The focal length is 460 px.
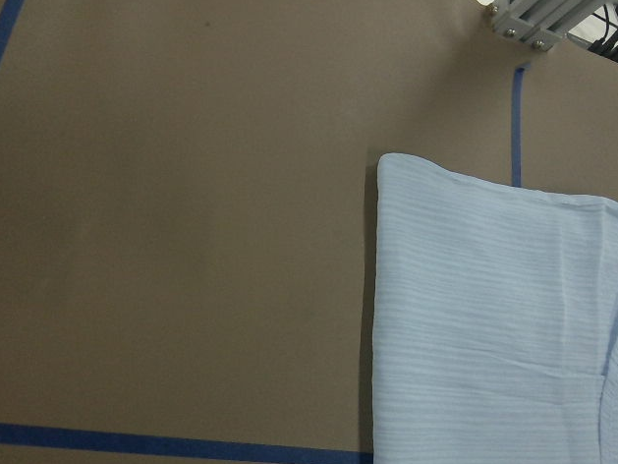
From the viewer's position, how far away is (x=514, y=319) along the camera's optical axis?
0.356 meters

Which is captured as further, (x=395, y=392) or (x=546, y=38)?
(x=546, y=38)

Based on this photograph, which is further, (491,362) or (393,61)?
(393,61)

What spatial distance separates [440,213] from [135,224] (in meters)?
0.224

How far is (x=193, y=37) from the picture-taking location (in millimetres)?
329

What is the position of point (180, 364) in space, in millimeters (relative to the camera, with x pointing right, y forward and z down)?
(-77, 272, 79)

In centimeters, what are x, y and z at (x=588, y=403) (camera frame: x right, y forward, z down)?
(22.0, 35.7, 13.5)

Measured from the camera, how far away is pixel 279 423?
281 mm

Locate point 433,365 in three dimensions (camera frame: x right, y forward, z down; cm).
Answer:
(8.9, 32.3, 9.5)

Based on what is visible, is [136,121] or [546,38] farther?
[546,38]

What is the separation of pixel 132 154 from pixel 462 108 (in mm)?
271

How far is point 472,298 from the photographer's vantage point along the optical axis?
0.349 m

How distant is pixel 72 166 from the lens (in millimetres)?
281

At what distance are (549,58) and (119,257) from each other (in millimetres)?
430

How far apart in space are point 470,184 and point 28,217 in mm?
316

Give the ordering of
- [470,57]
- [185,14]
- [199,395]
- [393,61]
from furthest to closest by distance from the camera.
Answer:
[470,57] → [393,61] → [185,14] → [199,395]

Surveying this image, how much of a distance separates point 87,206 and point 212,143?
0.090 metres

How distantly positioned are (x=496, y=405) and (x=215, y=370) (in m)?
0.205

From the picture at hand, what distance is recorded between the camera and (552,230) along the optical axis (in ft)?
1.283

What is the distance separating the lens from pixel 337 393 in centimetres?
29.7

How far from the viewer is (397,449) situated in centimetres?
29.6

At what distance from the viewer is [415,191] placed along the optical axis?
356mm

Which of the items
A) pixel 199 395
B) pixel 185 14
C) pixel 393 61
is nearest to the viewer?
pixel 199 395
